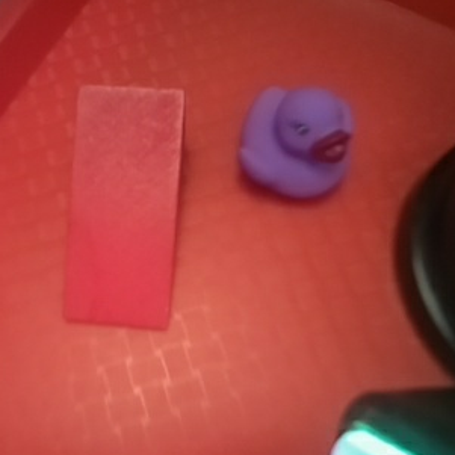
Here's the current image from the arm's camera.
Is the 5.9 cm opening of the gripper too small for the purple duck? (yes/no)

No

Picture the camera frozen in place: which way must the purple duck move to reach the horizontal centre of the image?

Left

